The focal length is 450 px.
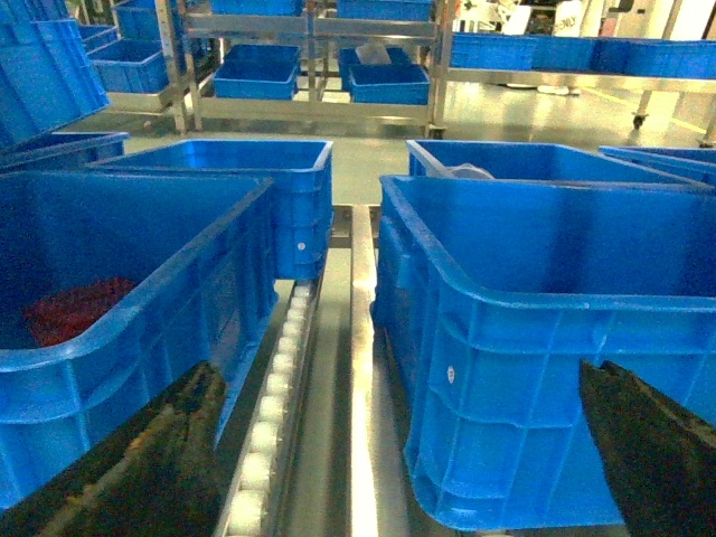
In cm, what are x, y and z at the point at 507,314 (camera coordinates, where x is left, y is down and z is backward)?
(-6.7, 1.8, -22.0)

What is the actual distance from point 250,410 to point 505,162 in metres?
0.790

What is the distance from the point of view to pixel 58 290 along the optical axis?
60.5cm

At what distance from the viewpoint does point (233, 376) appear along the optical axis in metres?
0.427

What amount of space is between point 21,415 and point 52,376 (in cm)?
2.0

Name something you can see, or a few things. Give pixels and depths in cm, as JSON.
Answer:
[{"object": "box", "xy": [548, 348], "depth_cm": 22.6}, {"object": "roller lane", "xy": [281, 382], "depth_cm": 45.1}, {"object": "crate", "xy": [124, 324], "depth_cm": 20.6}]

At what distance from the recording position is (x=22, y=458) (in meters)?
0.191

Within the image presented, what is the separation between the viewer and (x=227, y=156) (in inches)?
38.69

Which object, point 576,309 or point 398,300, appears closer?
point 576,309

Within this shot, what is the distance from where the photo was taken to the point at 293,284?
673 millimetres

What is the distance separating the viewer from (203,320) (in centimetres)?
32.4

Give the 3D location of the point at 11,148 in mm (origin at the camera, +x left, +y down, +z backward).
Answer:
(531, -194, -669)

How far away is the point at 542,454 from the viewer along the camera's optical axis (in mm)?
260

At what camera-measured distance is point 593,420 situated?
9.9 cm

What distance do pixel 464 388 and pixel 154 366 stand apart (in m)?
0.170

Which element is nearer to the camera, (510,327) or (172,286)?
(510,327)

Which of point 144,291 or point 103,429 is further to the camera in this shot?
point 144,291

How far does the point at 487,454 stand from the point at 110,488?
0.757 feet
